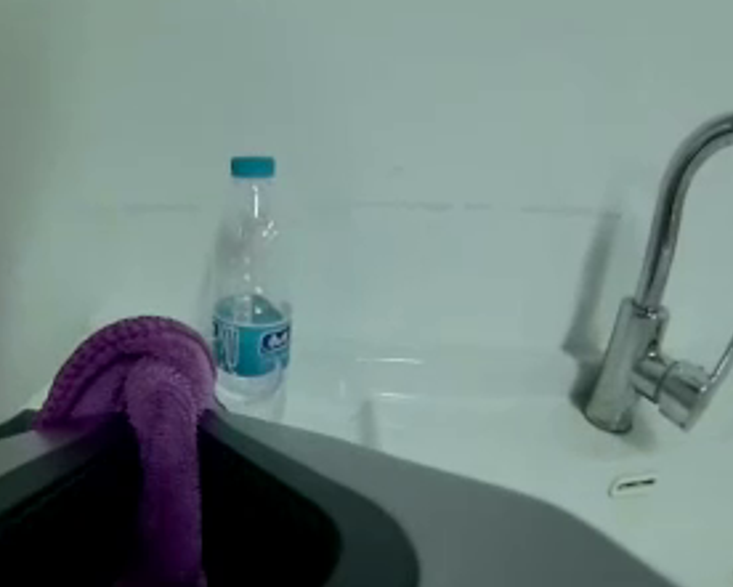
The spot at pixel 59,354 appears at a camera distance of 0.375 m.
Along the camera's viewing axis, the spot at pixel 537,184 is 0.370 m out.
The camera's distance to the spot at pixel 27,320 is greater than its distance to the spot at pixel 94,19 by 0.095 m.
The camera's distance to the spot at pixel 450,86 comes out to 0.333 m.
